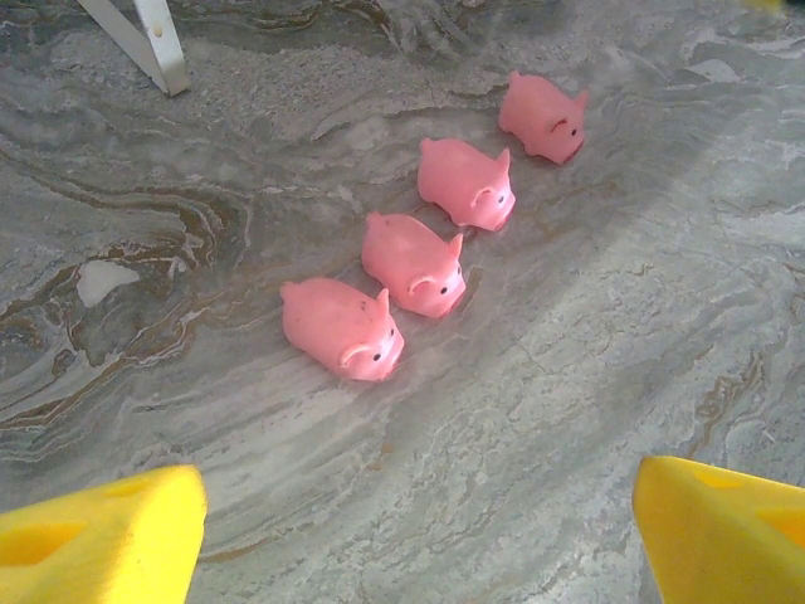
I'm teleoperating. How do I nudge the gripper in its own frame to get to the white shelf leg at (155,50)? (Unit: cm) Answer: 10.7 centimeters to the left, then 7.9 centimeters up, then 15.6 centimeters forward.
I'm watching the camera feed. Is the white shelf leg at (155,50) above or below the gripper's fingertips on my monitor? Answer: Above.
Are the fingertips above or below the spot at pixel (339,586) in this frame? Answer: Above.
